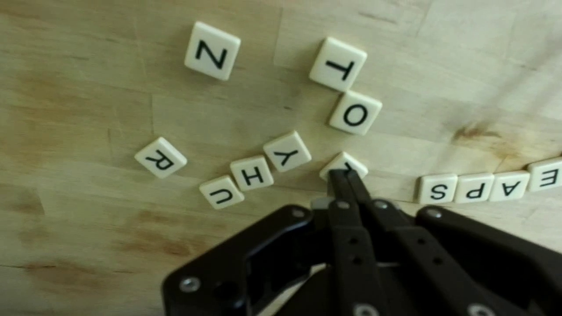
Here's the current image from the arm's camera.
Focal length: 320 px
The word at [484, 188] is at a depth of 0.177 m.
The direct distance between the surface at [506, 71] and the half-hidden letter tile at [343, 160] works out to 0.081 m.
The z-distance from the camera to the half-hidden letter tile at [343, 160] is 0.165 m.
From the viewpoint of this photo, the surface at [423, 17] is 0.128 m away.
